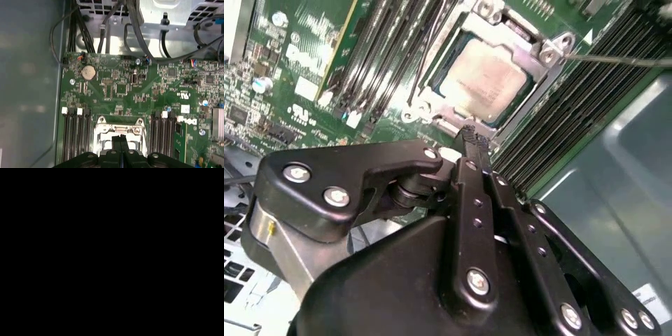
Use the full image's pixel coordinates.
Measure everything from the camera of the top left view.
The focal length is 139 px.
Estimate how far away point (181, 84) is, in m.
0.20
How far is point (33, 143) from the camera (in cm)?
14.1
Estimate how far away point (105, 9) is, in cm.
19.9
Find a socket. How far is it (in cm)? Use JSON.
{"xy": [121, 131], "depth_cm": 19.5}
